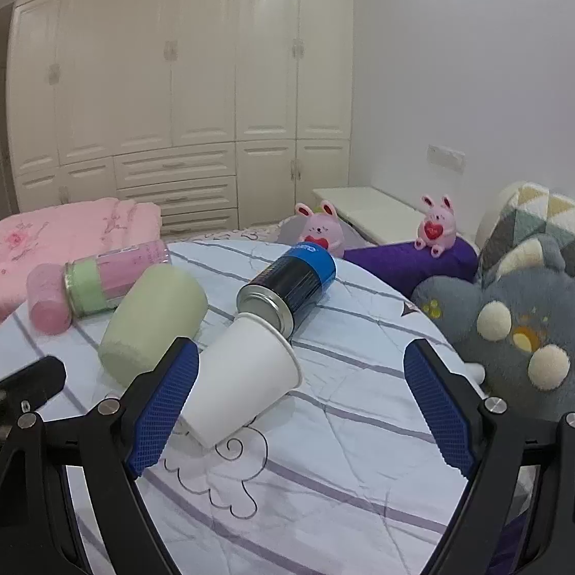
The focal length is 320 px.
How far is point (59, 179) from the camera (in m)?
1.55
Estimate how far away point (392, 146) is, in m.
1.63
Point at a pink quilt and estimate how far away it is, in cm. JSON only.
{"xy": [65, 229], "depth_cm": 99.0}
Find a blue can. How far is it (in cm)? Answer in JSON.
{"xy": [292, 285], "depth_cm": 30.0}
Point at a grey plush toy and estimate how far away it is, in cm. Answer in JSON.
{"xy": [542, 331], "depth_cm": 50.6}
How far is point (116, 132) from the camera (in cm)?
157.8
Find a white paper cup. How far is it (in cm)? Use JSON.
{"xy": [249, 366], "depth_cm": 20.0}
